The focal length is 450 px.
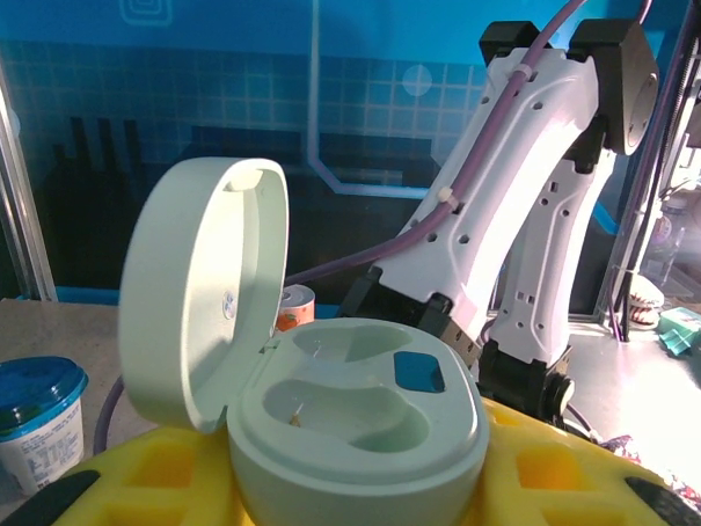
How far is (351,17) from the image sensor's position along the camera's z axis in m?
0.630

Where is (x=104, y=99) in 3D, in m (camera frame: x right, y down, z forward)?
(-0.380, -0.253, 0.691)

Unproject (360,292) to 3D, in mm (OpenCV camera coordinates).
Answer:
(6, 17, 264)

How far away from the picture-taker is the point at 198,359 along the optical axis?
2.89 inches

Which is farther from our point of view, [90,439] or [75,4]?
[75,4]

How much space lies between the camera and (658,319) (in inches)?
29.81

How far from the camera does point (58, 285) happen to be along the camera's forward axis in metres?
0.836

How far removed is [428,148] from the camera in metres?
0.701

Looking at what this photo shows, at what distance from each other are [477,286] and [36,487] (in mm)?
458

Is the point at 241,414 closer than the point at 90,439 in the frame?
Yes

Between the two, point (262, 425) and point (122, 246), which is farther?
point (122, 246)

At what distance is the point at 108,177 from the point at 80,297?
0.240 metres

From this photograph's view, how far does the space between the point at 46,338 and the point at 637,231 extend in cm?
92.2

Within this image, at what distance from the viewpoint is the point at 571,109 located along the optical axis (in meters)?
0.268

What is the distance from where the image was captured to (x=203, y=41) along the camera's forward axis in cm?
65.1

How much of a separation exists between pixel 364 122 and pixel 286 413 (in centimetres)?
66.3

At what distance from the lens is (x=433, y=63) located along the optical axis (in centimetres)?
65.1

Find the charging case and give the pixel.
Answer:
[352,436]
